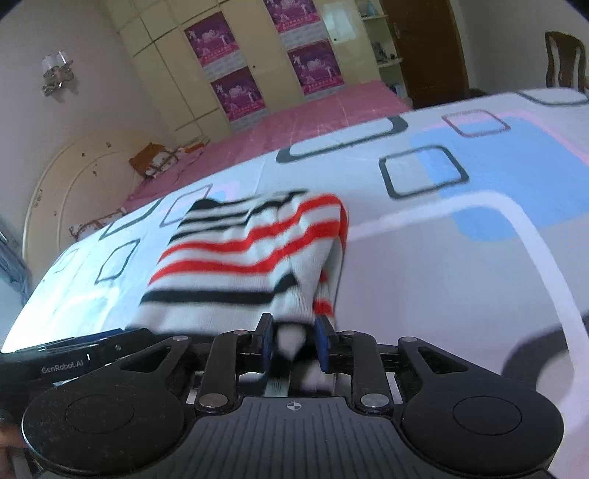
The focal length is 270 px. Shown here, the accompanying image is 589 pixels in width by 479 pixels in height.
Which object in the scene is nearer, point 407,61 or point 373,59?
point 373,59

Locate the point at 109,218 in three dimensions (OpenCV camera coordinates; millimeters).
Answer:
(-1052, -209, 1302)

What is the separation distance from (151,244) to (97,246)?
32.0 centimetres

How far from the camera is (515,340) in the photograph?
0.462 ft

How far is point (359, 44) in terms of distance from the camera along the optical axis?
6.062 feet

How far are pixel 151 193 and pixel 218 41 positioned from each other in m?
1.525

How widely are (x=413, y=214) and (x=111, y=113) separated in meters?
2.319

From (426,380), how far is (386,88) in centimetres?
180.0

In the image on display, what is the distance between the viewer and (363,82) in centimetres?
209.4

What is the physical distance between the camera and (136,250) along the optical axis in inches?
18.76

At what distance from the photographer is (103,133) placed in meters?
1.497

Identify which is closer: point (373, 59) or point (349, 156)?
point (349, 156)

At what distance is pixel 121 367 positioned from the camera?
64 mm

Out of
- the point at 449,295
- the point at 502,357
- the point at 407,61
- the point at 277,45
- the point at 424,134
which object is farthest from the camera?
the point at 407,61

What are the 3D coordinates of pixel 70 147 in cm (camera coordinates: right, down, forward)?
(-141.3, -67.6, 120.4)

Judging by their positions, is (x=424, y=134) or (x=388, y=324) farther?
(x=424, y=134)

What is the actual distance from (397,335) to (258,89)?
8.351 ft

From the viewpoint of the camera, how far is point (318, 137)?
51.8cm

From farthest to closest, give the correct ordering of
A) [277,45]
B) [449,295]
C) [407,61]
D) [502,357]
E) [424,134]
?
[407,61], [277,45], [424,134], [449,295], [502,357]

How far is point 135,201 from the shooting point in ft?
5.090

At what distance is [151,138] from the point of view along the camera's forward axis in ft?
6.653

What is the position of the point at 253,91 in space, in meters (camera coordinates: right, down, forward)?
(-0.367, -1.488, 2.171)

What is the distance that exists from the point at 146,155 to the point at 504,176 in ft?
7.350
